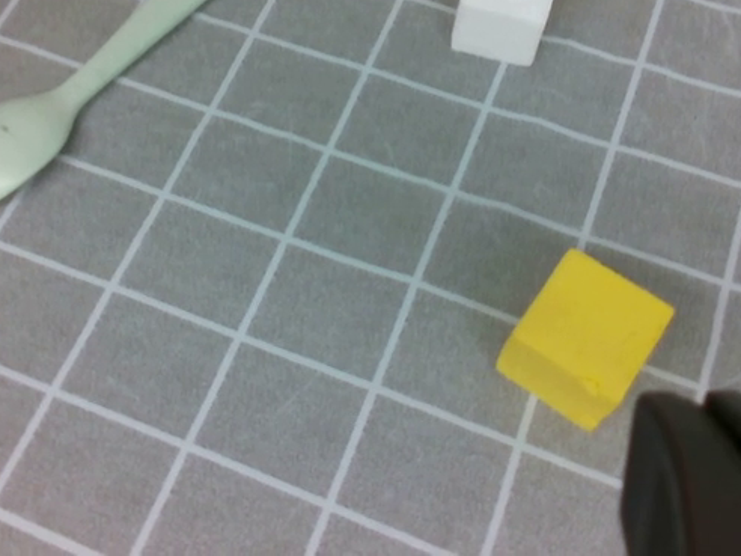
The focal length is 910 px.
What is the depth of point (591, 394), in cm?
26.1
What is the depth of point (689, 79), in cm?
34.4
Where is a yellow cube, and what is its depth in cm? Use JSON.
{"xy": [588, 338], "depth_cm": 26.3}
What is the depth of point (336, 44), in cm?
35.5
